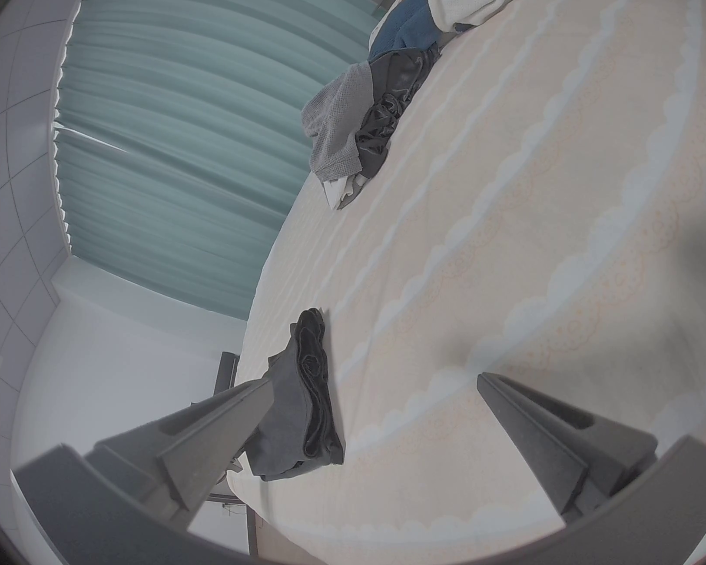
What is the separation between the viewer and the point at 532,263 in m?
0.094

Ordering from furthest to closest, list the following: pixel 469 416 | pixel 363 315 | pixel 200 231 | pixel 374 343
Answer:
pixel 200 231, pixel 363 315, pixel 374 343, pixel 469 416

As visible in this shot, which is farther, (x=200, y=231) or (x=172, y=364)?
(x=172, y=364)

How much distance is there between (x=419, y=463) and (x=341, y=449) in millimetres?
96

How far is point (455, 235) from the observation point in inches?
5.80

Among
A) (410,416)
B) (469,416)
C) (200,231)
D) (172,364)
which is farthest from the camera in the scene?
(172,364)

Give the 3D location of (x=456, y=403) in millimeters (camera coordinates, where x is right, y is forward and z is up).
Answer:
(56, 109, -68)

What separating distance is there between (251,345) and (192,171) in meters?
1.421

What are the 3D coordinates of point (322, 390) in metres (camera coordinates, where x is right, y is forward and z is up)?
(-0.034, 0.233, -0.116)

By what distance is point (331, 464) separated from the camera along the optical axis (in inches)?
7.47

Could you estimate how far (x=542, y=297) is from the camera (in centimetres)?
8.6

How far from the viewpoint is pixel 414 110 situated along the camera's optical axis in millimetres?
270

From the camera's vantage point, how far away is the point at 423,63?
25.9 centimetres

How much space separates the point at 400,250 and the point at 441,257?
54mm

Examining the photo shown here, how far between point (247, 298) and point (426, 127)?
2.584 metres

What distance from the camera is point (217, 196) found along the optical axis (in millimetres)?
1564

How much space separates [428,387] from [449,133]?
0.225 meters

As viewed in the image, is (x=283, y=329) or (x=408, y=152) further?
(x=283, y=329)

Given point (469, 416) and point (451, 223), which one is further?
point (451, 223)

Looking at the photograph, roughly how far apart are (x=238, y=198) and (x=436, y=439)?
1.922m

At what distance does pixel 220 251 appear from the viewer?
6.414ft

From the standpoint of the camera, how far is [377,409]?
0.164m

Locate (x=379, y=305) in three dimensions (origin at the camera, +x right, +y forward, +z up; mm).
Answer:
(24, 204, -21)
